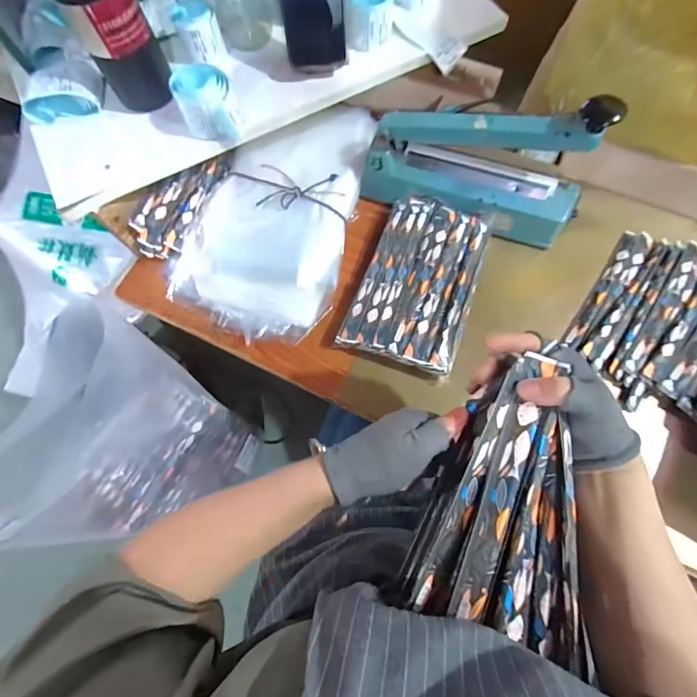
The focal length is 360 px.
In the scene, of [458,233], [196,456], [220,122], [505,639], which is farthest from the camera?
[196,456]

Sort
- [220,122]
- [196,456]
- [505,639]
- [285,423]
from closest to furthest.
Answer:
[505,639] → [220,122] → [196,456] → [285,423]

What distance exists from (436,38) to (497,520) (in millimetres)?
634

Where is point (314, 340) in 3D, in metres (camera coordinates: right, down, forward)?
(-0.050, -0.011, 0.532)

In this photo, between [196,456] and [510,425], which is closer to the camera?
[510,425]

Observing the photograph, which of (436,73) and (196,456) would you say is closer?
(436,73)

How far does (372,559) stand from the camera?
0.37m

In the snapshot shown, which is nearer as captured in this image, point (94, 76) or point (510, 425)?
point (510, 425)

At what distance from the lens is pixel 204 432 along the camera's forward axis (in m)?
0.64

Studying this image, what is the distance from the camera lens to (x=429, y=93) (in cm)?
57.1

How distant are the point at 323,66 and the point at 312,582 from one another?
2.106 ft

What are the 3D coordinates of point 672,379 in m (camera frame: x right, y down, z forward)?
(0.419, 0.040, 0.472)

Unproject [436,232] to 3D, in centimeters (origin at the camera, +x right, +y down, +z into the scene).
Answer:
(12.5, -16.6, 52.2)

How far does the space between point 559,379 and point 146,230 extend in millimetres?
558

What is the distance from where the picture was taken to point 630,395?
1.590 ft

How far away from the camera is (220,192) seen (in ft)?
1.78

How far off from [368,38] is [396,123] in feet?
0.43

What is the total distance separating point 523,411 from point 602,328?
313 mm

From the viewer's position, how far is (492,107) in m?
0.55

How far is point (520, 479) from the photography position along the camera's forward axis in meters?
0.28

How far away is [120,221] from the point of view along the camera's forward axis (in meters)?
0.52

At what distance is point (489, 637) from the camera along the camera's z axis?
0.25 meters

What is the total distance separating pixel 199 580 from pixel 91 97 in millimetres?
601
